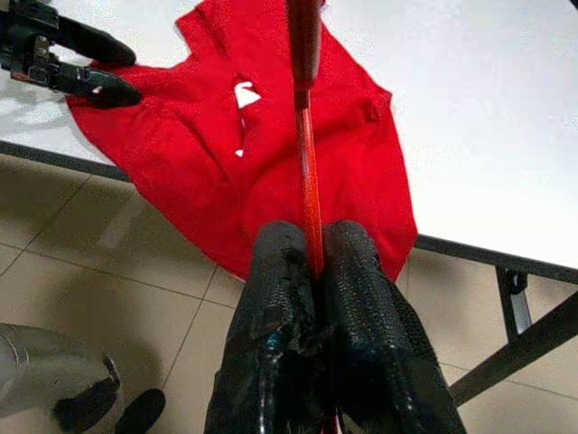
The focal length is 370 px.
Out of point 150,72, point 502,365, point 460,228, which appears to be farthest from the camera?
point 502,365

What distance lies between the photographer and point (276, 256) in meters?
0.073

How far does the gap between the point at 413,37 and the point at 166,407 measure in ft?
2.851

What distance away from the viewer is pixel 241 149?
0.996ft

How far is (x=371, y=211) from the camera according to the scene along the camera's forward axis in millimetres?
277

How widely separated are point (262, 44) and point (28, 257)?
3.256 ft

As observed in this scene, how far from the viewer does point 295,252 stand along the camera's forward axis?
0.076 m

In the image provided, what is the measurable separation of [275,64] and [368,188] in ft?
0.603

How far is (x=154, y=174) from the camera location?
29.7 centimetres

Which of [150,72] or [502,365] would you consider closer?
[150,72]

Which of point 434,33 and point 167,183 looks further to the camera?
point 434,33

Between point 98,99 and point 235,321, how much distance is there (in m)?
0.334

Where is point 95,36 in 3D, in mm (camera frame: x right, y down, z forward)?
(-189, -173, 353)

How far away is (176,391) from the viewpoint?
83.8 centimetres

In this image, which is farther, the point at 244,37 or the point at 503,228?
the point at 244,37

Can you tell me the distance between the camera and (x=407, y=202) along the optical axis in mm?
291

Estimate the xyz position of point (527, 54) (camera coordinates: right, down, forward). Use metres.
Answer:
(0.326, -0.218, 0.495)

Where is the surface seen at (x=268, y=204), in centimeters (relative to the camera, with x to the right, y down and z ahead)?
(-1.6, -0.7, 27.6)

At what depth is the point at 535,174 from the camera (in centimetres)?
32.8

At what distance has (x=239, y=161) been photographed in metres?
0.293

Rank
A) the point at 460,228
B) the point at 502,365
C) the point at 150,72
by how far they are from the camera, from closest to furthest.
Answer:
the point at 460,228 < the point at 150,72 < the point at 502,365

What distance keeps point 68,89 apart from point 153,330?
29.37 inches

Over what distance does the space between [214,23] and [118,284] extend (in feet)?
2.611
